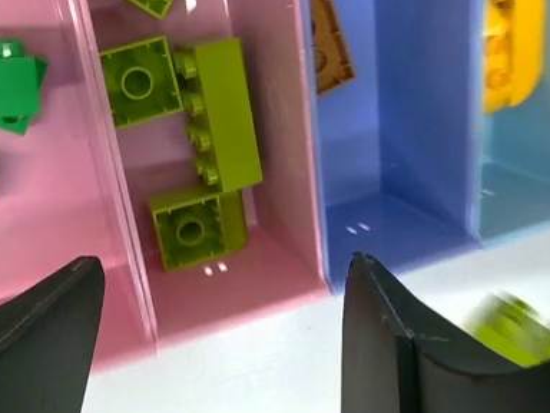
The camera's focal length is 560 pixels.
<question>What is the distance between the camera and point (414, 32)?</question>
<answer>~10.2 in</answer>
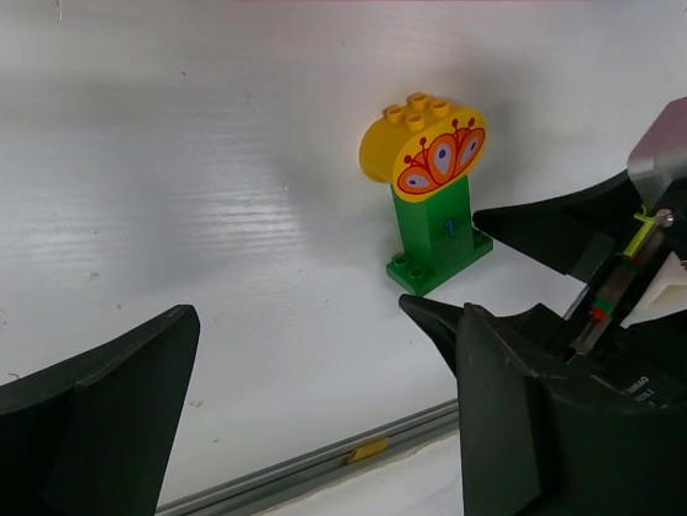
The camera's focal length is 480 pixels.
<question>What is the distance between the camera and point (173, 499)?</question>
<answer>~12.3 in</answer>
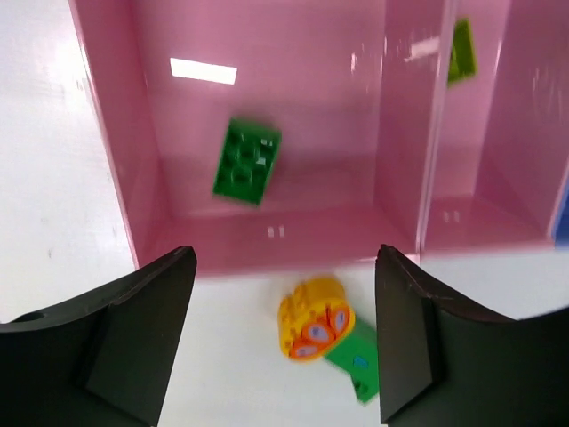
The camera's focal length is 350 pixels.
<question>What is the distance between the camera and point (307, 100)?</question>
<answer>~8.5 in</answer>
